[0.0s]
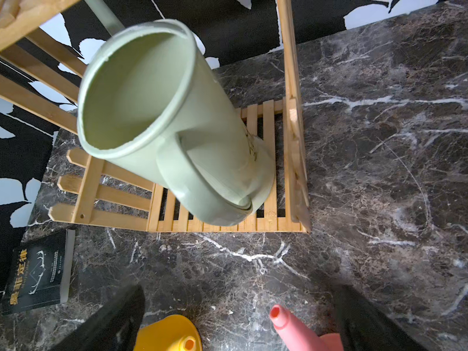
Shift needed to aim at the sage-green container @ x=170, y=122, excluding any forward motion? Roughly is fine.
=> Shift 43 mm left and 63 mm up.
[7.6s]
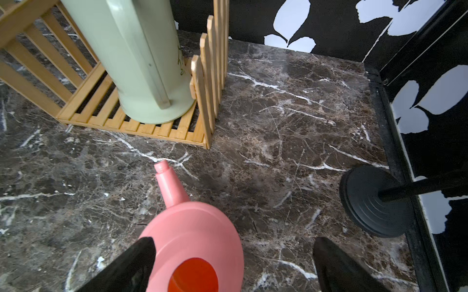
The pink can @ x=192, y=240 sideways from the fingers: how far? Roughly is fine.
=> It comes to 35 mm left.
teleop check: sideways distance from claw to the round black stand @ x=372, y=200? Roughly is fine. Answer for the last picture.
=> Probably 230 mm right.
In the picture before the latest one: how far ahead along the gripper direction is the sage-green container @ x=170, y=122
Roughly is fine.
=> Roughly 65 mm ahead of the tips.
